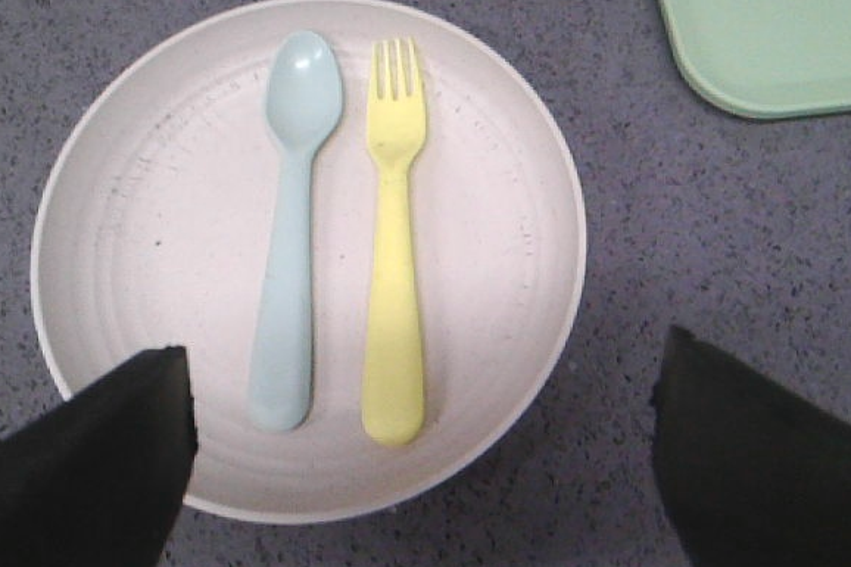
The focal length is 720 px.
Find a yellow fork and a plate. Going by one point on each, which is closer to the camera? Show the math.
Yellow fork: at (393, 374), depth ≈ 25.8 cm
Plate: at (158, 205), depth ≈ 29.7 cm
Compare the depths: 25.8 < 29.7
Answer: yellow fork
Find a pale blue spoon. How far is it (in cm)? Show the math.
Pixel: (305, 86)
Opposite edges: (284, 428), (309, 31)
Size in pixels = sqrt((309 - 284)^2 + (428 - 31)^2) = 398 px
Actual size ≈ 16.3 cm
Distance = focal length * actual size / size in pixels = 720 * 16.3 / 398 = 29.5 cm
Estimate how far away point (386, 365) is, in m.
0.260
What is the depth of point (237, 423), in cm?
26.5
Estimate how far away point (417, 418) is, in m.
0.253
